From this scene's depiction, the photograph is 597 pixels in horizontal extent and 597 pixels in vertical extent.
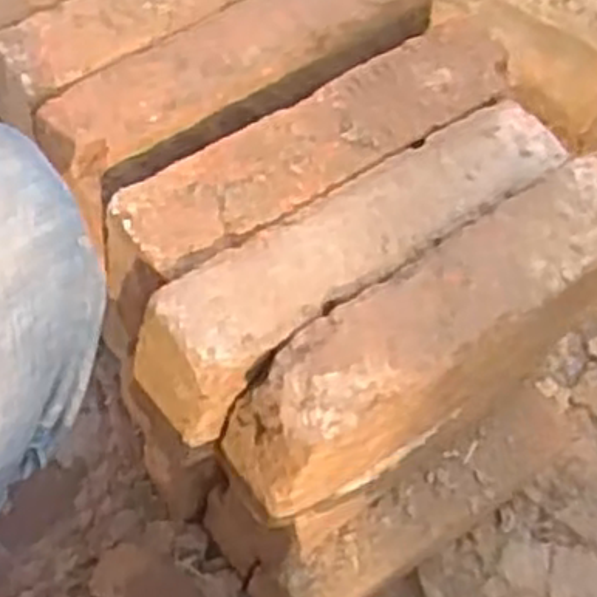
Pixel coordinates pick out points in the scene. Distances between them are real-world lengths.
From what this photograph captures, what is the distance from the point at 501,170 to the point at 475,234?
4.5cm

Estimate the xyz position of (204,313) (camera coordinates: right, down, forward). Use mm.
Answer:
(-42, 6, 474)

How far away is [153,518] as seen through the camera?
2.483 ft

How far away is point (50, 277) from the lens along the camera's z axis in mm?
399

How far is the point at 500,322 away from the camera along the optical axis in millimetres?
493

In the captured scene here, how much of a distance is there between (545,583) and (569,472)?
0.298ft

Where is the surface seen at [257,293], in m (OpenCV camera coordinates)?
(-0.019, -0.003, 0.485)

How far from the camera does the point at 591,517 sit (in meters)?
0.810

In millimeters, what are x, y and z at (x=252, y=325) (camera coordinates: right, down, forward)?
(-21, 12, 477)

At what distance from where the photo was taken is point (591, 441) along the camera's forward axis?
85.3 cm

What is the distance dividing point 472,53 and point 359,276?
0.149 m

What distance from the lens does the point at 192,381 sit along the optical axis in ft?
1.547

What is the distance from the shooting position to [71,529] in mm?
758

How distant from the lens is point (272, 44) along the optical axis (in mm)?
554

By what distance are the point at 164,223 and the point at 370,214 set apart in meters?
0.099

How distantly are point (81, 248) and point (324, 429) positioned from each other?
5.02 inches

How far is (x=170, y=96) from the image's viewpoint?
53.3cm

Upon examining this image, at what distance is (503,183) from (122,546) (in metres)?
0.376
